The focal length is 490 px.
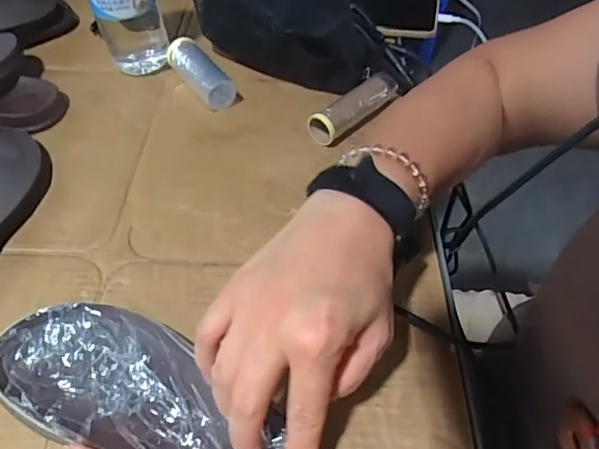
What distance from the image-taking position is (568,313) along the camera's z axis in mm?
260

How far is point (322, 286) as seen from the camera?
242mm

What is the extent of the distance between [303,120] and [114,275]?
23.2cm

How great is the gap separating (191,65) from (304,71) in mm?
114

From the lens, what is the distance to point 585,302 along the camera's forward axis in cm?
25.6

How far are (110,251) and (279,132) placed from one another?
0.20m

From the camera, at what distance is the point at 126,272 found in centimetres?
37.3

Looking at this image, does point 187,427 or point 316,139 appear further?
point 316,139

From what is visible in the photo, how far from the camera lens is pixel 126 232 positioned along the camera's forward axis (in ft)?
1.30

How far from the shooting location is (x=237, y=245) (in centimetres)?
39.0

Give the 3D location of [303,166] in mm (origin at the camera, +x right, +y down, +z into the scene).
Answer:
(4, -53, 451)

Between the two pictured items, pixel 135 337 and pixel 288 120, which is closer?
pixel 135 337

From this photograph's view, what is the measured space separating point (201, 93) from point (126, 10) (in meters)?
0.10

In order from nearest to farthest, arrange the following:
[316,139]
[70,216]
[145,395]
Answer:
[145,395] → [70,216] → [316,139]

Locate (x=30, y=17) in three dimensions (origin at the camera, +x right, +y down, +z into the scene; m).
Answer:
(-0.293, -0.225, 0.536)

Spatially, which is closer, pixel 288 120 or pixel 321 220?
pixel 321 220

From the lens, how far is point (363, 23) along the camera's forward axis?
0.50 metres

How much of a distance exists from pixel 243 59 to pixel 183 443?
0.39 metres

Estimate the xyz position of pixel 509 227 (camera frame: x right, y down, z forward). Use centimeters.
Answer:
(56.0, 0.8, 131.7)

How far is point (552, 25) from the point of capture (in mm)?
358

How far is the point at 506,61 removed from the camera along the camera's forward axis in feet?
1.21

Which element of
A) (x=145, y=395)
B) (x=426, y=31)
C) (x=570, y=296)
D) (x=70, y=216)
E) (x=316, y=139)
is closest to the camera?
(x=570, y=296)

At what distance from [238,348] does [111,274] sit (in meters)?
0.17
